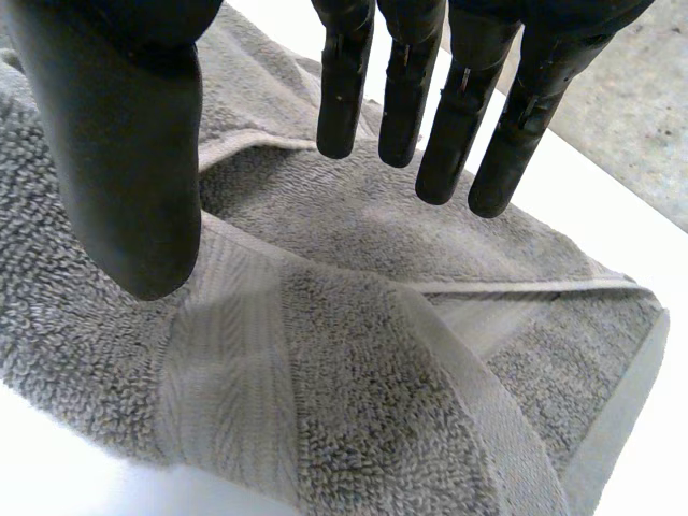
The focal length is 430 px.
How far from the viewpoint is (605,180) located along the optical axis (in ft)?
1.807

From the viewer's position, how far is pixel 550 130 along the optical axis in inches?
24.20

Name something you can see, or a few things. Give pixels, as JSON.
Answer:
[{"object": "folded layers", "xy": [355, 355]}]

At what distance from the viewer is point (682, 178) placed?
1.700ft

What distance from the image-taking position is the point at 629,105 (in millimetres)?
543

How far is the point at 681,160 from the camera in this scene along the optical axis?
1.692 ft

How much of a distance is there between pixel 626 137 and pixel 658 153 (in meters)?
0.043

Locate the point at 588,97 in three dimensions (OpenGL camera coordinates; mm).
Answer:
(340, 215, -574)

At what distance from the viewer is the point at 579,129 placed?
590 mm

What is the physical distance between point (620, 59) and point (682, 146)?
0.135m

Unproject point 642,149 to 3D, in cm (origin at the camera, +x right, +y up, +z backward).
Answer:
(39.0, 13.5, -54.2)

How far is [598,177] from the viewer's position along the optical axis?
0.547 meters

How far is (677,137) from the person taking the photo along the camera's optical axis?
513 mm
